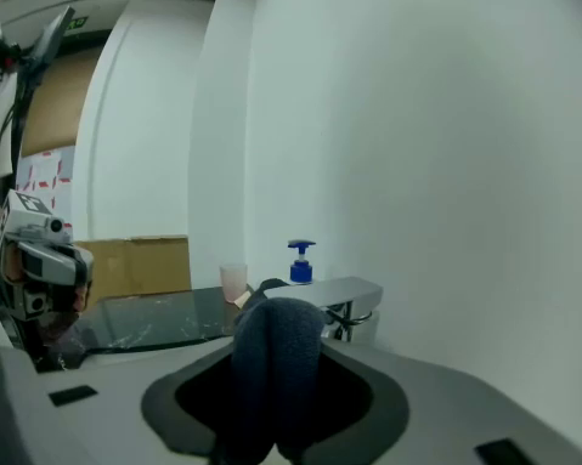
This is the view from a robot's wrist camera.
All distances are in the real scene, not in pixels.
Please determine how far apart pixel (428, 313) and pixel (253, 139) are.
around 64 centimeters
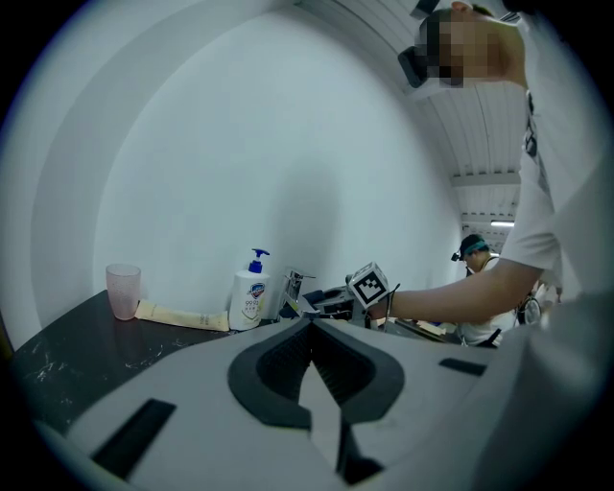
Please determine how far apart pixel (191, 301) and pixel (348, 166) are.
around 71 centimeters
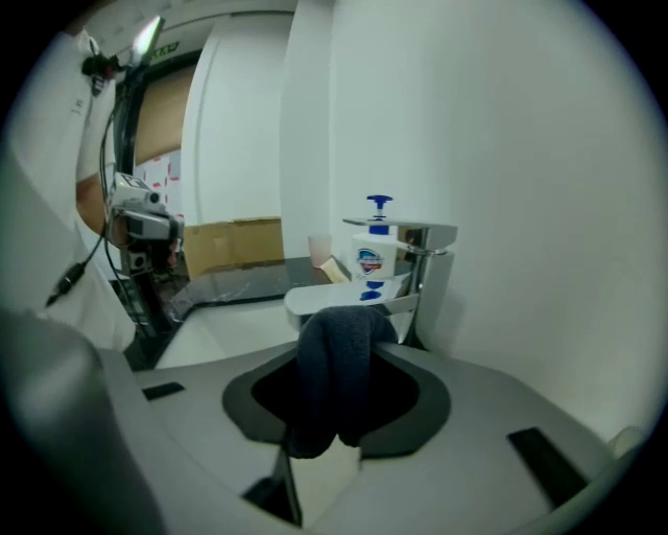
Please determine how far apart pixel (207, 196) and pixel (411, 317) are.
around 116 centimeters
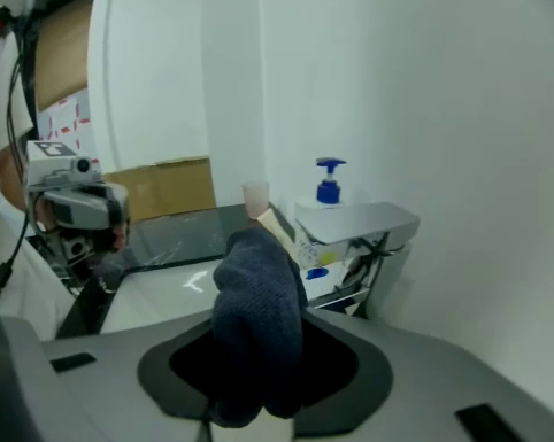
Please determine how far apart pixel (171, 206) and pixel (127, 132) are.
around 48 centimeters
